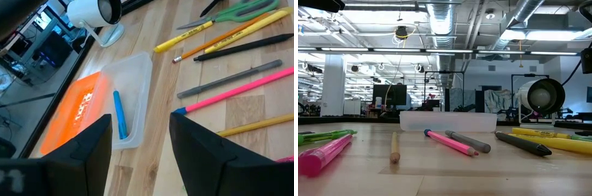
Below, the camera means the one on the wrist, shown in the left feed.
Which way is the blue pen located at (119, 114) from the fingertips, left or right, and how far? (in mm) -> left 23
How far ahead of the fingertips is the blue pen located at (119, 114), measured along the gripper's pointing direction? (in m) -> 0.247
